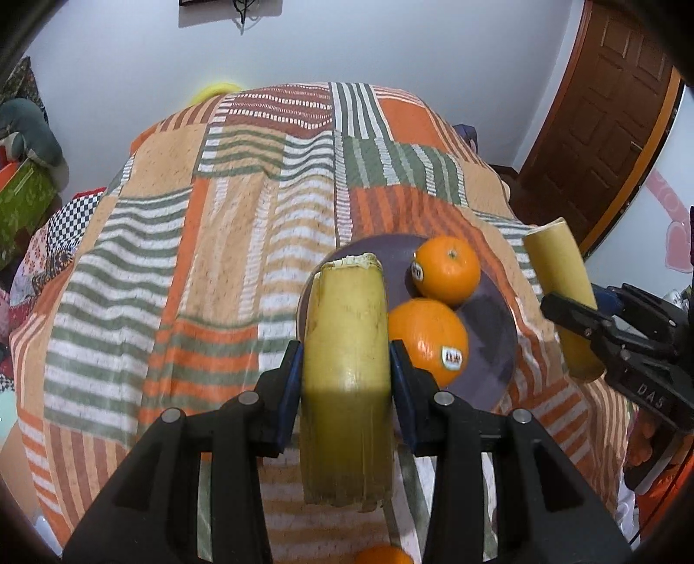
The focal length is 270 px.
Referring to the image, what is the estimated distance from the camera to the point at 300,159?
0.338 meters

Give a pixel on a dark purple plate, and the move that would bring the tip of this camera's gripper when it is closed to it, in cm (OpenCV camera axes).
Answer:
(495, 342), offset (13.3, 2.2, 8.0)

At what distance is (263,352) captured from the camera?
192mm

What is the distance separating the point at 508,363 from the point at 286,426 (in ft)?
0.661

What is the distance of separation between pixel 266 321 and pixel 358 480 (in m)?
0.148

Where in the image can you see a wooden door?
[607,121]

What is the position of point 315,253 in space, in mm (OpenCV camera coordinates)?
(-31, -25, 248)

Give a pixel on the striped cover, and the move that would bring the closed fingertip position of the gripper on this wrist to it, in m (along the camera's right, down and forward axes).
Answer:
[173, 269], offset (-0.179, -0.045, 0.101)

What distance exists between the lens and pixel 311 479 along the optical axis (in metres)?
0.082

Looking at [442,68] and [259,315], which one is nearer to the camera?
[259,315]

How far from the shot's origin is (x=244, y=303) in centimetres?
22.0

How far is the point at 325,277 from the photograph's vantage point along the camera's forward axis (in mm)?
115

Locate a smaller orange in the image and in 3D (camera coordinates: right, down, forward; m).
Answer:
(449,269), at (0.082, -0.008, 0.208)

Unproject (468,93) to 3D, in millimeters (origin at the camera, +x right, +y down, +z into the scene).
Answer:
(696, -1084, 1157)

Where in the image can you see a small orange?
(382, 555)

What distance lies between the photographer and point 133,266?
0.215m

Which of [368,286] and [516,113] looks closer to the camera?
[368,286]

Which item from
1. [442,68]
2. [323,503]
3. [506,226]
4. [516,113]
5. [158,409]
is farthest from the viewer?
[516,113]

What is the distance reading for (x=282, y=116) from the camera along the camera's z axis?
0.364 meters

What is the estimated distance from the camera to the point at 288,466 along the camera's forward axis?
146 millimetres

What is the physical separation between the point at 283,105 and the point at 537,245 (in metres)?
0.442

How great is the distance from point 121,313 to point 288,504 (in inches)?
8.21
